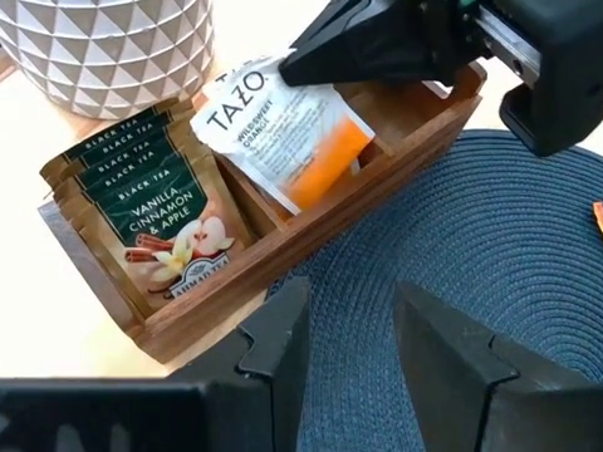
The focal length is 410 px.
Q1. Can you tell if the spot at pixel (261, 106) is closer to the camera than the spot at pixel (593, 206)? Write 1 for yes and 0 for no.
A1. 1

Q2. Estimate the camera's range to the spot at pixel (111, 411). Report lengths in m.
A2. 0.035

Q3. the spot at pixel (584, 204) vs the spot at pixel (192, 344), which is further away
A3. spot at pixel (584, 204)

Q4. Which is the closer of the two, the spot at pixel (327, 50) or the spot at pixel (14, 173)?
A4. spot at pixel (327, 50)

